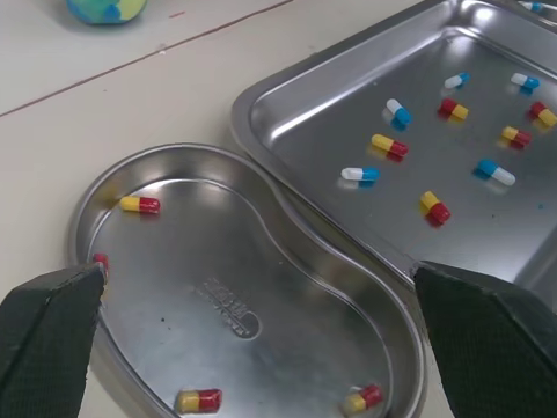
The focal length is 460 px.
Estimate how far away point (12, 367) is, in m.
0.06
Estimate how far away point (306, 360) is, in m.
0.20
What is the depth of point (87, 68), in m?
0.31
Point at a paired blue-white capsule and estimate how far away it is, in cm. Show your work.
Position in the image: (488, 166)
Edge pixels: (478, 163), (514, 181)
Size in the image = √((514 − 478)² + (181 − 163)²) = 40 px
Physical size ≈ 2.4 cm
Distance from the camera = focal length × physical size / size in the image = 460 × 2.4 / 40 = 27.6 cm
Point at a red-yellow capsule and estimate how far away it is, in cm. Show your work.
Position in the image: (191, 400)
Edge pixels: (176, 402), (221, 400)
Size in the image = √((221 − 176)² + (402 − 400)²) = 45 px
Physical size ≈ 1.8 cm
Distance from the camera = focal length × physical size / size in the image = 460 × 1.8 / 45 = 18.4 cm
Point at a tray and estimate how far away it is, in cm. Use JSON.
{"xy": [231, 299], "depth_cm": 21.7}
